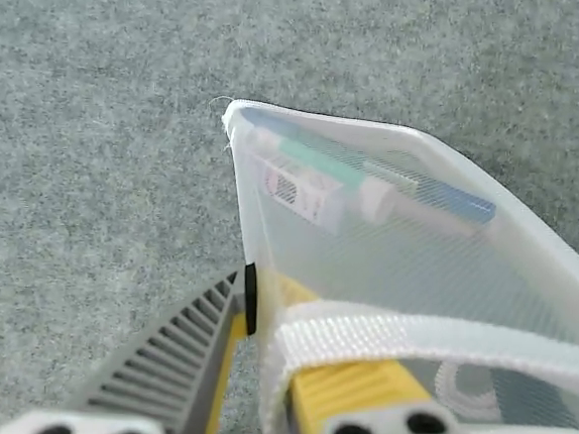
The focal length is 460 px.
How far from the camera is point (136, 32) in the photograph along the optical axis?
274mm

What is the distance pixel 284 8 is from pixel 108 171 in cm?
14.8

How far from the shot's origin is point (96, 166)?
27.2 centimetres

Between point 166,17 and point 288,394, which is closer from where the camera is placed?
point 288,394

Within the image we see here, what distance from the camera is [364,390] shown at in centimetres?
8.4

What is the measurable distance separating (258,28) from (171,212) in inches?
4.94

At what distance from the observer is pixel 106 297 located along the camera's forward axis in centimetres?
27.3

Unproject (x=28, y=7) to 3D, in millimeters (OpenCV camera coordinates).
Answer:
(-155, -124, 266)

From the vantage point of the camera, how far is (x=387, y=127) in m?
0.289

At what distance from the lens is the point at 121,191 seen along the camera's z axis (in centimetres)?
27.4

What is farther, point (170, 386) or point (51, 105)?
point (51, 105)

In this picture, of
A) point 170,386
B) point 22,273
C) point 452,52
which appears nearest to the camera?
point 170,386

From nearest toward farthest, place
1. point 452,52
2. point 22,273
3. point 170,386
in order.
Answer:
point 170,386 → point 22,273 → point 452,52

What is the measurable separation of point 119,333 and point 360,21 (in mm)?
243

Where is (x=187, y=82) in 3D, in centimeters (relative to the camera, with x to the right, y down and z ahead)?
(-6.3, -8.2, 27.8)

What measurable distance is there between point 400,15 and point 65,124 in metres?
0.219

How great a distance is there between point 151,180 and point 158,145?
2.1 cm

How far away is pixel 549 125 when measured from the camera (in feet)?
1.008

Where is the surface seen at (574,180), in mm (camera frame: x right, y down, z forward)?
(189, -25, 310)

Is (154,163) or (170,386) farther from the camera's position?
(154,163)

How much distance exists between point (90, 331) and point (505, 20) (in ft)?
1.074

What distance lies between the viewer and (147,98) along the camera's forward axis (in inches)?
10.83

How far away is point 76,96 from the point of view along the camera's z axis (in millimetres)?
270
